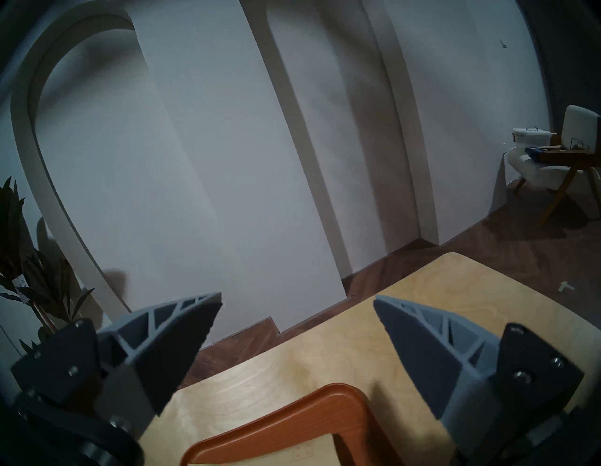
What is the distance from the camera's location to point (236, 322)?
1533mm

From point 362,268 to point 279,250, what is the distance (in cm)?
75.2

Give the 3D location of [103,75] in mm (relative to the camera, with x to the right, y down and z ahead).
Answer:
(-1005, -810, 919)

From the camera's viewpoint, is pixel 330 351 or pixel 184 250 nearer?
pixel 330 351

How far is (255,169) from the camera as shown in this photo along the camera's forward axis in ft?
3.69

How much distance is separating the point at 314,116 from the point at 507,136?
1.99 metres

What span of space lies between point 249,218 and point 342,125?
2.668 ft

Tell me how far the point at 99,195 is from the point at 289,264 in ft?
3.67

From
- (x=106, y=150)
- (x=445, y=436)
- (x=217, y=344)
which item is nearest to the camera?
(x=445, y=436)

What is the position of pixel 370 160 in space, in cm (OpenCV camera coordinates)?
(48.9, -48.1, 149.0)

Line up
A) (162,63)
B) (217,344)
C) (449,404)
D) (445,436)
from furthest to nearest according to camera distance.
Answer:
(217,344) → (162,63) → (445,436) → (449,404)

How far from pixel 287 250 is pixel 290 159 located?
49.9 centimetres

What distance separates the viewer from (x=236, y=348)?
142.9 cm

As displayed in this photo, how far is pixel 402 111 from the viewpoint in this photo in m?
1.38

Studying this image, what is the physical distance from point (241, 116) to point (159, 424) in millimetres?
1131

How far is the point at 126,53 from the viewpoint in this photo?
923mm

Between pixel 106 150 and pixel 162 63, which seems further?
pixel 106 150

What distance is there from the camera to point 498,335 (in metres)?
0.24

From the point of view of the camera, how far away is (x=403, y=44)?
44.44 inches

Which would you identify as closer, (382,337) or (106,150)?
(382,337)

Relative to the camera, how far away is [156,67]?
870mm

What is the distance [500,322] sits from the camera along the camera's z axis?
0.25 meters

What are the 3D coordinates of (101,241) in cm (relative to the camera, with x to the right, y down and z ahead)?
(-110.8, 5.1, 115.1)
